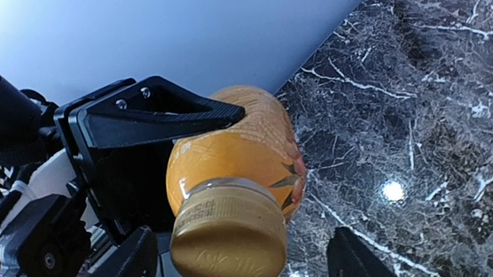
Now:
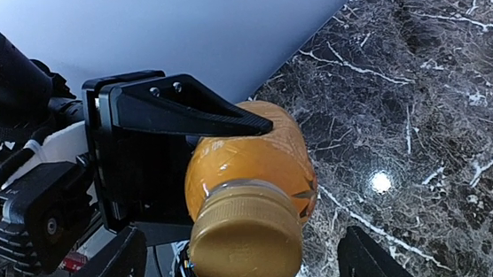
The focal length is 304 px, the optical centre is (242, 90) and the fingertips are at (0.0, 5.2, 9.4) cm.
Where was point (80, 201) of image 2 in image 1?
[72, 230]
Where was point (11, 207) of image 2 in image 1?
[5, 252]
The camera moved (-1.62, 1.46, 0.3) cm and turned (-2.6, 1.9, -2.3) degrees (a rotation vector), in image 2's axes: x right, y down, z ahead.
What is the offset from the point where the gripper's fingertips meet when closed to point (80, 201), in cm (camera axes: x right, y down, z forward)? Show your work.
Same point in image 1: (72, 230)
Lens distortion: too large to triangulate
Estimated depth ≈ 12.1 cm
Right of the camera ≈ -7.5 cm
Down from the camera ≈ 5.2 cm
From the fingertips = (right, down, depth) - fingertips = (-7.5, 5.2, 12.1) - (0.0, 5.2, 9.4) = (-7.5, 0.0, 2.7) cm
Between the fingers? no
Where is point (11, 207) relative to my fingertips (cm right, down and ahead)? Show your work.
Same point in image 1: (5, 252)
Lens distortion: too large to triangulate
Estimated depth ≈ 8.4 cm
Right of the camera ≈ -8.5 cm
Down from the camera ≈ 4.4 cm
From the fingertips = (right, down, depth) - fingertips = (-8.5, 4.4, 8.4) - (0.0, 5.2, 9.4) = (-8.5, -0.8, -1.0) cm
Between the fingers? no
